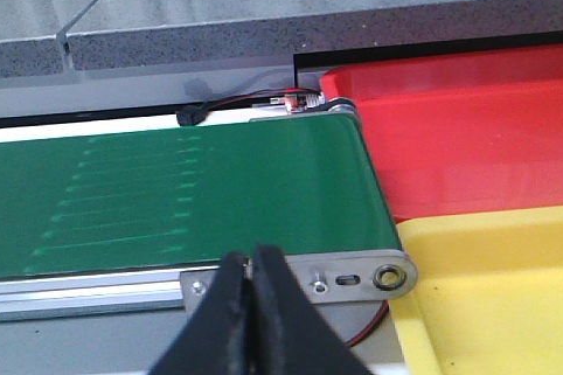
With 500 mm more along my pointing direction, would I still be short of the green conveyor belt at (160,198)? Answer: No
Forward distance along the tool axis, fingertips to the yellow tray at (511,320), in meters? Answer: 0.166 m
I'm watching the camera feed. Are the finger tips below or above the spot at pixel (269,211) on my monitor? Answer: Below
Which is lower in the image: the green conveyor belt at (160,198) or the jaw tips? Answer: The jaw tips
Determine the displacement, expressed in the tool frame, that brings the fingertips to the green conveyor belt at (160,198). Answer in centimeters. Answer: Left 5.6 cm, down 8.3 cm and forward 20.8 cm
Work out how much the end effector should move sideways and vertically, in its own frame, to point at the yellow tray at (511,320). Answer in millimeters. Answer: Right 141 mm and down 135 mm
